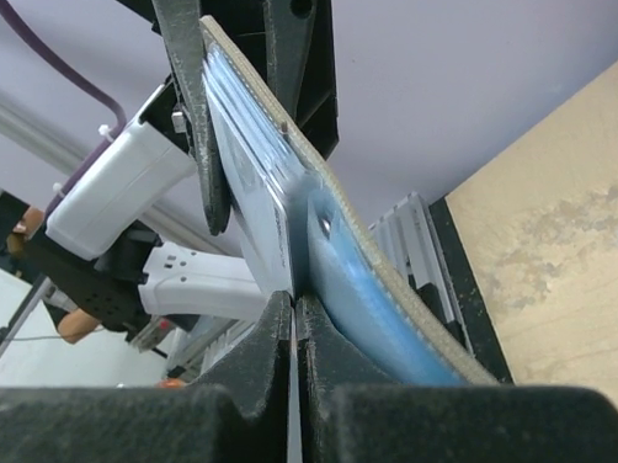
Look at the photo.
Query: The spot at (x=22, y=287): less than 500 centimetres from camera? True or false?
Result: true
Query: What is the depth value of the spot at (x=3, y=335)? No need to be exact. Tell me briefly.
Result: Its depth is about 110 centimetres.
Query: Does the spot at (x=613, y=144) lie farther from the camera than the spot at (x=255, y=99)? True or false?
Result: true
Query: Which of the spot at (x=172, y=60) and the spot at (x=163, y=155) is at the greater distance from the camera? Tell me briefly.
Result: Looks like the spot at (x=163, y=155).
Query: Give the depth of the spot at (x=585, y=179) relative to the camera. No need to be exact. Tell me briefly.
Result: Roughly 52 centimetres from the viewpoint.
Query: How far off is the spot at (x=255, y=99) from the spot at (x=22, y=287)? No need to be exact. Tell me briefly.
Result: The distance is about 313 centimetres.
